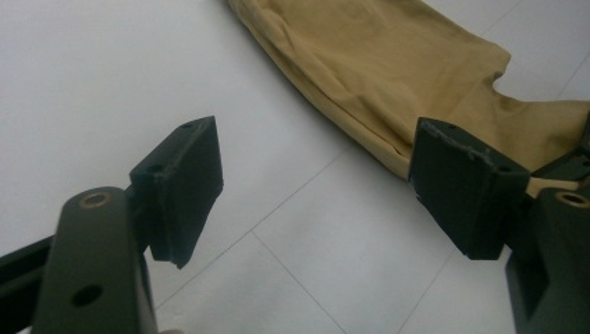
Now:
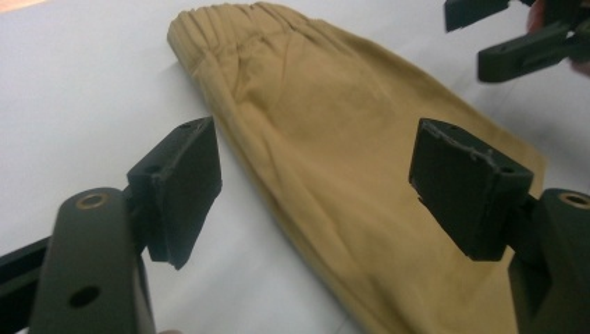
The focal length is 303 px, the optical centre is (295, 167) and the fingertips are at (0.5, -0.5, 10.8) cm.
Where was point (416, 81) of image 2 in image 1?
[403, 2]
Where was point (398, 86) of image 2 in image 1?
[387, 7]
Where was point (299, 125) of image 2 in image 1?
[307, 25]
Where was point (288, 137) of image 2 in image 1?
[299, 32]
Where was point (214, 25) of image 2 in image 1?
out of view
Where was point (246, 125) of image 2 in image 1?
[268, 17]
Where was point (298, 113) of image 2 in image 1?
[306, 17]
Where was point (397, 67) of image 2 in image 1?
out of view
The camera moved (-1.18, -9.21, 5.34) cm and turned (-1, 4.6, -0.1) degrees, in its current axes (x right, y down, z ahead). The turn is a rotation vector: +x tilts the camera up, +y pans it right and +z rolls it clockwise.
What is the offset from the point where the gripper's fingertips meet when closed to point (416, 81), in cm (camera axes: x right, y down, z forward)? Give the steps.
Same point in image 1: (403, 2)
Lens distortion: small
Without the rotation = (403, 2) rotated by (1, -4.6, 0.1) degrees = (377, -1)
Shift in y = -1 − 81 = -82 px
Pixels from centre = -1 − 167 = -168 px
Depth = (focal length × move down − pixels from centre × move ahead) ÷ shift = (303 × (-9.21) − (-168) × 5.34) ÷ (-82) = (-2790.63 − (-897.12)) ÷ (-82) = -1893.51 ÷ (-82) = 23.1 cm
Right of the camera = (x − centre x) × depth ÷ focal length = (416 − 295) × 23.1 ÷ 303 = 9.2 cm
Down from the camera = (y − centre y) × depth ÷ focal length = (81 − 167) × 23.1 ÷ 303 = -6.6 cm
From the fingertips = (right, down, depth) − fingertips = (9.2, -6.6, 23.1) − (0.5, -0.5, 10.8) = (8.7, -6.1, 12.3) cm
Between the fingers? no
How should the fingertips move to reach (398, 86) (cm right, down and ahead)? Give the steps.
Same point in image 1: (387, 7)
Lens distortion: small
Without the rotation = (387, 7) rotated by (1, -4.6, 0.1) degrees = (362, 4)
Shift in y = 4 − 86 = -82 px
Pixels from centre = 4 − 167 = -163 px
Depth = (focal length × move down − pixels from centre × move ahead) ÷ shift = (303 × (-9.21) − (-163) × 5.34) ÷ (-82) = (-2790.63 − (-870.42)) ÷ (-82) = -1920.21 ÷ (-82) = 23.4 cm
Right of the camera = (x − centre x) × depth ÷ focal length = (398 − 295) × 23.4 ÷ 303 = 8.0 cm
Down from the camera = (y − centre y) × depth ÷ focal length = (86 − 167) × 23.4 ÷ 303 = -6.3 cm
From the fingertips = (right, down, depth) − fingertips = (8.0, -6.3, 23.4) − (0.5, -0.5, 10.8) = (7.5, -5.8, 12.6) cm
Between the fingers? no
